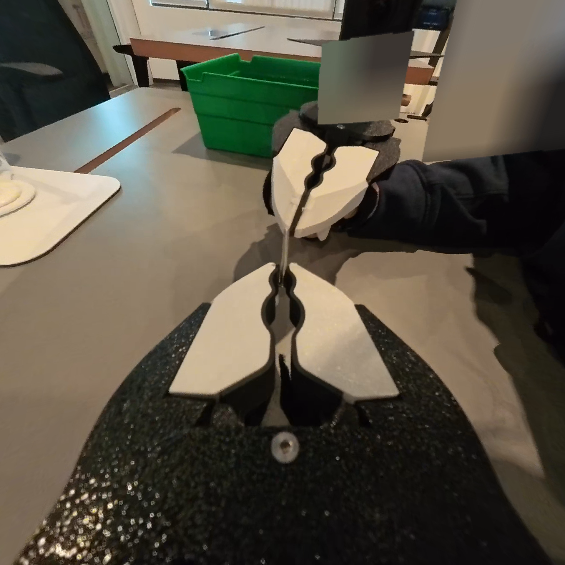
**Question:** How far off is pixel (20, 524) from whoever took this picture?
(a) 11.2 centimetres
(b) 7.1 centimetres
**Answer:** (a) 11.2 centimetres

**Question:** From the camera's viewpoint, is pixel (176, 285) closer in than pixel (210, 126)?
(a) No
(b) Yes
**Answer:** (b) Yes

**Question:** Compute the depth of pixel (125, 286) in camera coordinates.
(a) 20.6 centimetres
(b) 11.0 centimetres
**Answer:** (a) 20.6 centimetres

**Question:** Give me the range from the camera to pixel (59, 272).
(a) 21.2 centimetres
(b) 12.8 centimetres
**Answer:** (a) 21.2 centimetres

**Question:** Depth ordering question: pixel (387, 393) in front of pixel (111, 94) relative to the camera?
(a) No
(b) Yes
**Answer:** (b) Yes

